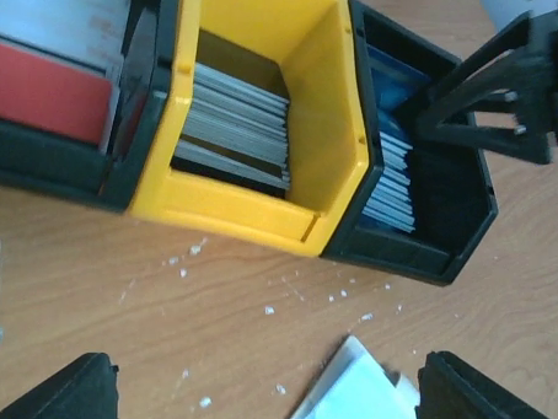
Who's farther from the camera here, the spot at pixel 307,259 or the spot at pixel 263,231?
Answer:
the spot at pixel 307,259
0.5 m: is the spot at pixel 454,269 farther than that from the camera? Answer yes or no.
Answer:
no
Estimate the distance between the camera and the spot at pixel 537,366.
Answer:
0.432 m
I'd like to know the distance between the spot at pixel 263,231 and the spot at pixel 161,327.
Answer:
0.077 m
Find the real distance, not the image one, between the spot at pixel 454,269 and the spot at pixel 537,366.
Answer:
0.164 m
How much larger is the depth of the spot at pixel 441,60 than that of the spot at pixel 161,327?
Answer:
0.126 m
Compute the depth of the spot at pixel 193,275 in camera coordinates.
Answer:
0.278 m
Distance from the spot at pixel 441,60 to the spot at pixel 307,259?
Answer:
0.194 m
